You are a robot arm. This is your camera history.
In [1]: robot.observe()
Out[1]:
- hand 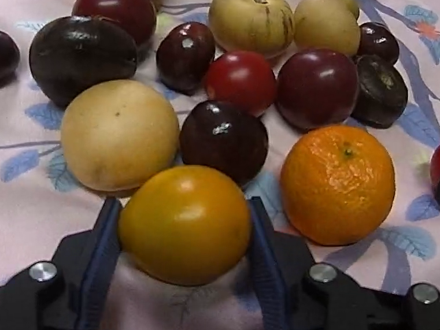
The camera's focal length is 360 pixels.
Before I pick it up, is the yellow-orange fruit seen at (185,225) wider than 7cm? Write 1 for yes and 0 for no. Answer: 0
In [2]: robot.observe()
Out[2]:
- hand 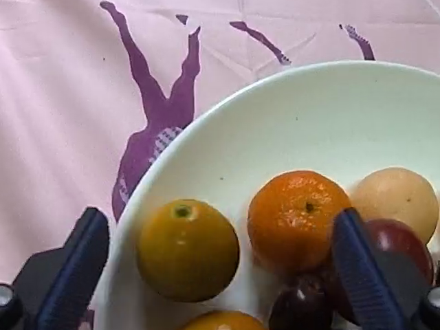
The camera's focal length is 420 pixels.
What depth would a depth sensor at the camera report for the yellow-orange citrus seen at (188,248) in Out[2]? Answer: Around 14.3cm.
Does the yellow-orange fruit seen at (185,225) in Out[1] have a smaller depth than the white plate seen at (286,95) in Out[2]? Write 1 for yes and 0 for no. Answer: 1
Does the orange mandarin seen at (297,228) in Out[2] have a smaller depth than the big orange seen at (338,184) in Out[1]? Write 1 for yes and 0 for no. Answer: 0
